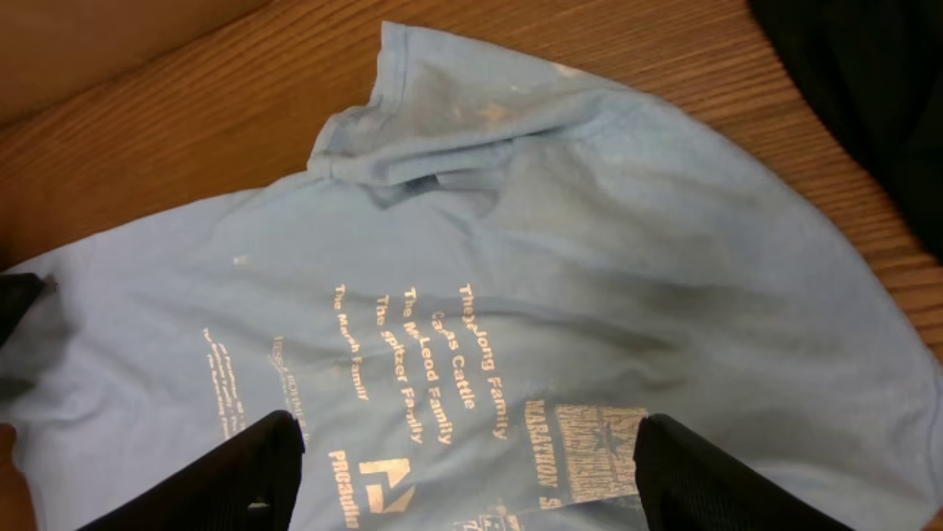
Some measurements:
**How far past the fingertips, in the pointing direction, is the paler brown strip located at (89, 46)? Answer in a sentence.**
Along the gripper's pointing direction, the paler brown strip located at (89, 46) lies ahead of the fingertips by 0.323 meters.

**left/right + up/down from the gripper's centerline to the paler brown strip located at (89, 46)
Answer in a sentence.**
The planar move that aligns the end effector with the paler brown strip located at (89, 46) is 0.290 meters left and 0.072 meters up.

